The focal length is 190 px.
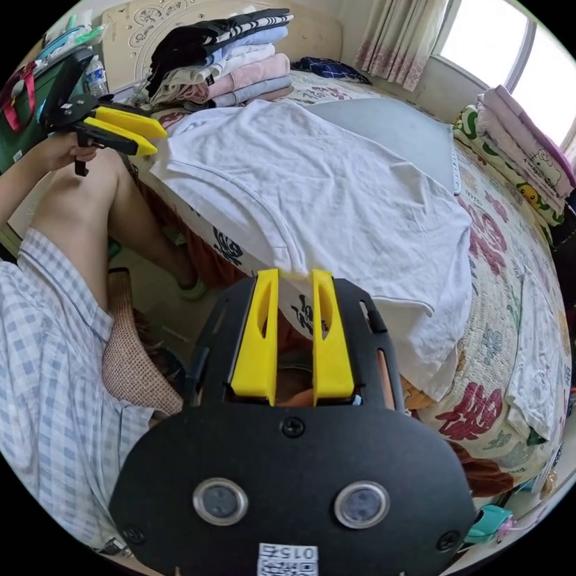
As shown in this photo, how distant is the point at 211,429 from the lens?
4.6cm

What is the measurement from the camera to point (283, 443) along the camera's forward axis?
1.68 inches

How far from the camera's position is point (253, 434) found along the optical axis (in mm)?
45

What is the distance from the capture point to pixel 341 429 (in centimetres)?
4.5

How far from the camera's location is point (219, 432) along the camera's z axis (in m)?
0.045
